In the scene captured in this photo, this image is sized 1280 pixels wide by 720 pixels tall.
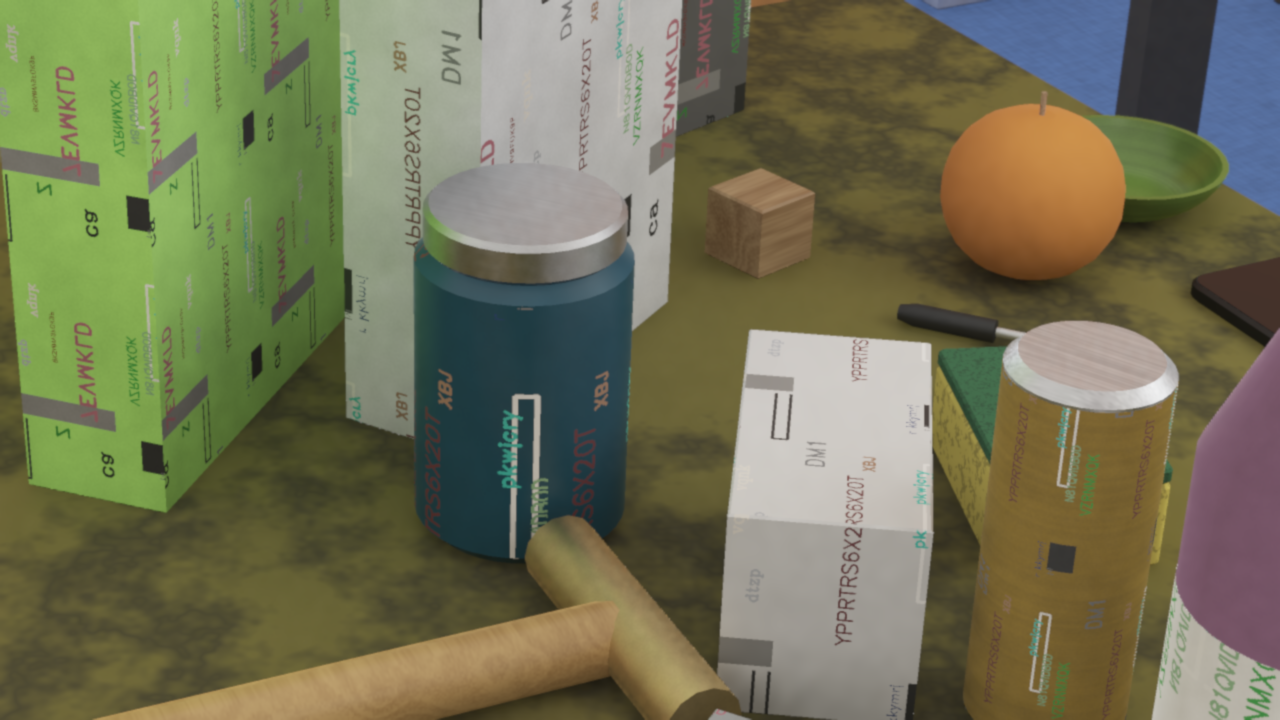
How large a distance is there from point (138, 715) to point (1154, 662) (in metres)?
0.339

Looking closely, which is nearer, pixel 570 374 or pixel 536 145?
pixel 570 374

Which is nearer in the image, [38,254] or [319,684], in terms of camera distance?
[319,684]

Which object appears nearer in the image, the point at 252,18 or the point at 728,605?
the point at 728,605

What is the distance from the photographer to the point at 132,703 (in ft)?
2.776

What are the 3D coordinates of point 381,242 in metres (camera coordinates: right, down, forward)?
(-0.095, -0.043, 0.967)

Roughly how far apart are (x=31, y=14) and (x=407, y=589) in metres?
0.232

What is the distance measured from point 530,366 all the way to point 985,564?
0.553 ft

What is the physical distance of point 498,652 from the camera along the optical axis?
2.752ft

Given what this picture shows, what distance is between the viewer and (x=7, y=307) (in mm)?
1082

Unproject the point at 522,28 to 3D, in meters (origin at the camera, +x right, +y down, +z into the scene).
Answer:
(-0.042, -0.118, 0.931)

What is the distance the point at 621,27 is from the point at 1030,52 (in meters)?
2.996

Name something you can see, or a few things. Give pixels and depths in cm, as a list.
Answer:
- can (1068, 523): 79.4 cm
- jar (521, 356): 88.1 cm

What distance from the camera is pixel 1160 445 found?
2.599ft

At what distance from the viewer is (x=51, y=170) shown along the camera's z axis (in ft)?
2.933

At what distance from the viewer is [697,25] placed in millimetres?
1242

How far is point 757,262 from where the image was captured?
44.36 inches

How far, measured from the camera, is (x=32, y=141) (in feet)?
2.923
